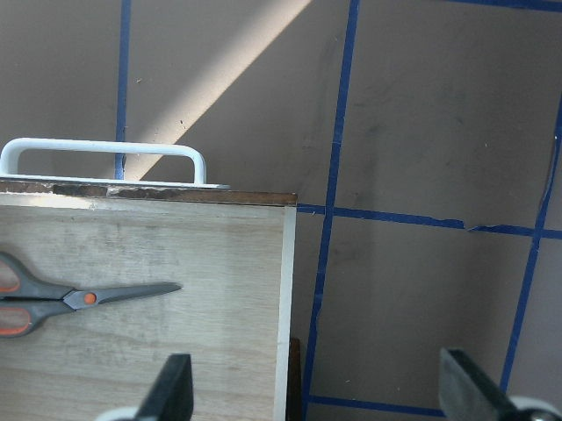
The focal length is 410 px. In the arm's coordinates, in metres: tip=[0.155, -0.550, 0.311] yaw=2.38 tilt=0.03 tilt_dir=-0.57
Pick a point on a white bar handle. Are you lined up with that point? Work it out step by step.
White bar handle: pixel (10, 153)
Spot straight below the gripper: (303, 232)
Error right in the picture ≈ -0.233 m
Error up in the picture ≈ 0.093 m
Picture right, in the arm's axes = (cos(yaw), sin(yaw)) = (cos(2.38), sin(2.38)) = (-0.724, 0.690)
Picture up, in the arm's axes = (-sin(yaw), cos(yaw)) = (-0.690, -0.724)
Move = error right × picture right + error up × picture up = -0.233 × (-0.724, 0.690) + 0.093 × (-0.690, -0.724) = (0.105, -0.228) m
New position = tip + move = (0.155, -0.550) + (0.105, -0.228) = (0.260, -0.778) m
Length of the move = √(0.105² + (-0.228)²) = 0.251 m
Lined up (within 0.02 m)? 0.251 ≥ 0.02, so no
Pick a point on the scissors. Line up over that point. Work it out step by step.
Scissors: pixel (30, 300)
Spot straight below the gripper: (303, 232)
Error right in the picture ≈ -0.243 m
Error up in the picture ≈ -0.035 m
Picture right, in the arm's axes = (cos(yaw), sin(yaw)) = (cos(2.38), sin(2.38)) = (-0.724, 0.690)
Picture up, in the arm's axes = (-sin(yaw), cos(yaw)) = (-0.690, -0.724)
Move = error right × picture right + error up × picture up = -0.243 × (-0.724, 0.690) + (-0.035) × (-0.690, -0.724) = (0.200, -0.142) m
New position = tip + move = (0.155, -0.550) + (0.200, -0.142) = (0.355, -0.692) m
Length of the move = √(0.200² + (-0.142)²) = 0.245 m
Already lined up (within 0.02 m)? 0.245 ≥ 0.02, so no
